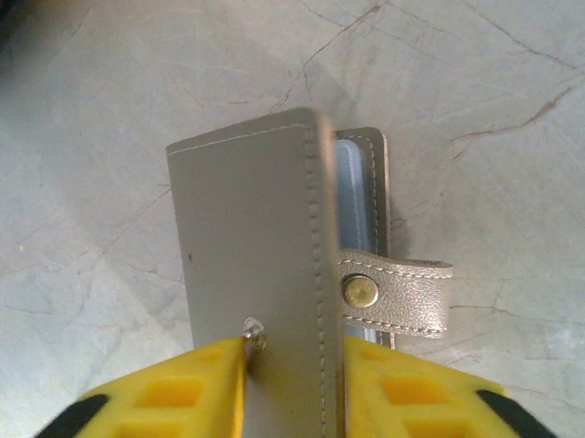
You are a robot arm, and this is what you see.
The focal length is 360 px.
Nearer to camera: the spot at 442,239, or the spot at 216,92? -> The spot at 442,239.
Okay, the spot at 548,196 versus the spot at 276,100: which one's closer to the camera? -> The spot at 548,196.
Depth estimate for the spot at 109,317, please. I need it in m. -> 0.174 meters.
Which object lies further away from the lens, the spot at 58,264 or the spot at 436,86? -> The spot at 58,264.
What's the as-the-crow-flies distance from the spot at 216,92 to the spot at 58,264 (m)? -> 0.127 meters.
